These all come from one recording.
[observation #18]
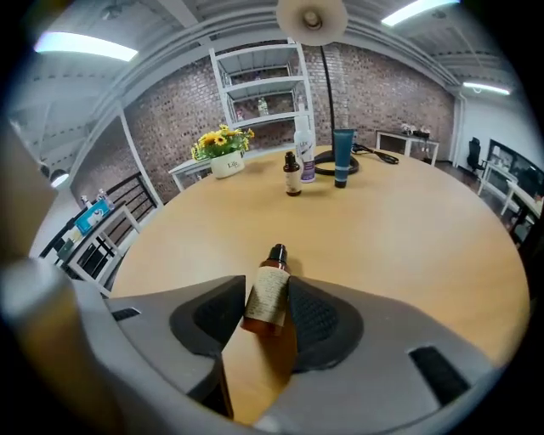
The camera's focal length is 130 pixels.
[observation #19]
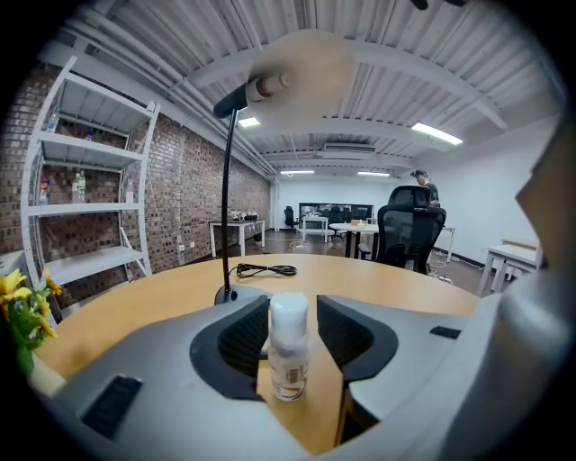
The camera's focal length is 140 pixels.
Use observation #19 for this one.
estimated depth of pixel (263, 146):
384.3 cm
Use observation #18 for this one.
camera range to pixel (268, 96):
159.0 cm
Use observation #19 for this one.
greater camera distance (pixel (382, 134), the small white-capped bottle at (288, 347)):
pixel (382, 134)
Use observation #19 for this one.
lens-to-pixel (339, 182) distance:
491.5 cm
